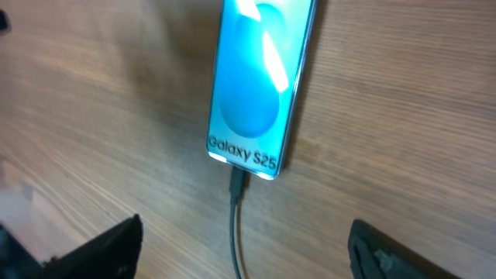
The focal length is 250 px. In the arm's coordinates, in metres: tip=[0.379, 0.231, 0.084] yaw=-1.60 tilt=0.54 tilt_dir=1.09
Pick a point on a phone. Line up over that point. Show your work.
Phone: at (266, 25)
Spot straight below the gripper: (311, 165)
Offset right in the picture ≈ -0.033 m
Offset up in the picture ≈ 0.094 m
Picture right, in the arm's axes = (cos(yaw), sin(yaw)) = (cos(-1.60), sin(-1.60)) = (-0.029, -1.000)
Picture up, in the arm's axes = (-sin(yaw), cos(yaw)) = (1.000, -0.029)
Move = offset right × picture right + offset up × picture up = -0.033 × (-0.029, -1.000) + 0.094 × (1.000, -0.029) = (0.095, 0.030) m
Goal = tip + move = (0.379, 0.231) + (0.095, 0.030) = (0.474, 0.261) m
Distance to move = √(0.095² + 0.030²) = 0.100 m
Already lined up (within 0.02 m)? 0.100 ≥ 0.02, so no
